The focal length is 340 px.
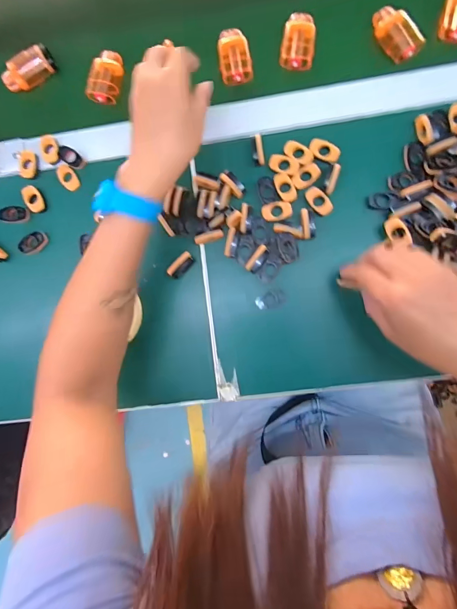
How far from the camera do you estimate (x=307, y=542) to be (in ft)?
0.72

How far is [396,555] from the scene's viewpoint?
8.54 inches

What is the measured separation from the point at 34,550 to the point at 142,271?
25.7 centimetres

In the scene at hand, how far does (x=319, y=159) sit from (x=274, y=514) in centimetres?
33.7

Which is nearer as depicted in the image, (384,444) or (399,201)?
(399,201)

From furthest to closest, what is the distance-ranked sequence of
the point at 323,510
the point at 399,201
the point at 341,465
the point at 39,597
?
the point at 399,201, the point at 341,465, the point at 323,510, the point at 39,597

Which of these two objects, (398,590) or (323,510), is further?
(323,510)

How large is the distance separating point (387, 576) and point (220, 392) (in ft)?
0.69

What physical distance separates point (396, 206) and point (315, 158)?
0.10m

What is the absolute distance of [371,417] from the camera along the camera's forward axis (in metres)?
0.44

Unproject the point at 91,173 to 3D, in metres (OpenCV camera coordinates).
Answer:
(-0.168, -0.161, 0.405)

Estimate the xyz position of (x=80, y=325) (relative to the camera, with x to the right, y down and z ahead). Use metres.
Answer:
(-0.119, 0.016, 0.274)

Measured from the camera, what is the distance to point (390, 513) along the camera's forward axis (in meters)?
0.24

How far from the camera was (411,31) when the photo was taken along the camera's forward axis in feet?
1.19

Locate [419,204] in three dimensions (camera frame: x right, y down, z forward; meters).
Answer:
(0.201, -0.107, 0.351)

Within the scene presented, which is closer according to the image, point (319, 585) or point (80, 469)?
point (319, 585)

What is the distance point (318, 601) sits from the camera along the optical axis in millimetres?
193

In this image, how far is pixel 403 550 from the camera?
0.714 feet

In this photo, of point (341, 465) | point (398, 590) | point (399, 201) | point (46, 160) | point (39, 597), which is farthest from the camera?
point (46, 160)

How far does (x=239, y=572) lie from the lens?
0.665 feet

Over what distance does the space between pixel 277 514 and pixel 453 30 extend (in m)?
0.51

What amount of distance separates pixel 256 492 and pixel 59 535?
130 mm

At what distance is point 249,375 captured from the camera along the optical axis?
476 millimetres
